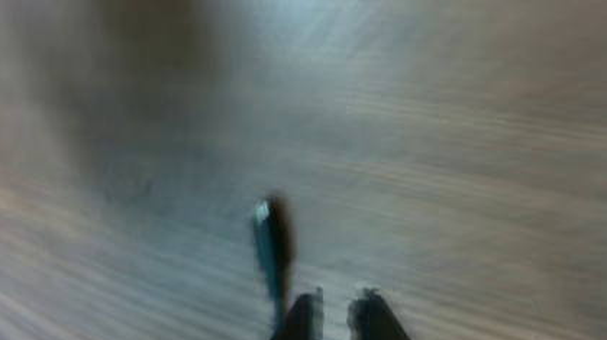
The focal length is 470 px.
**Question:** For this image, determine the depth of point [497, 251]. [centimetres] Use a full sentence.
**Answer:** The distance from the camera to point [497, 251] is 14.7 centimetres.

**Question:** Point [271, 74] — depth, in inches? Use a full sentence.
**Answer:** Seen from the camera, point [271, 74] lies at a depth of 6.8 inches.

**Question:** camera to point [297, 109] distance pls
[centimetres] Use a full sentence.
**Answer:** Measured from the camera, point [297, 109] is 17.1 centimetres away.

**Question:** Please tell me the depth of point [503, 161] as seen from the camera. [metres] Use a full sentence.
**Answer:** Point [503, 161] has a depth from the camera of 0.139 metres.

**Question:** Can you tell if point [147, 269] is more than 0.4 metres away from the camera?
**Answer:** No.

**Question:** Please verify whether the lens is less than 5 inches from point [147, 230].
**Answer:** No.

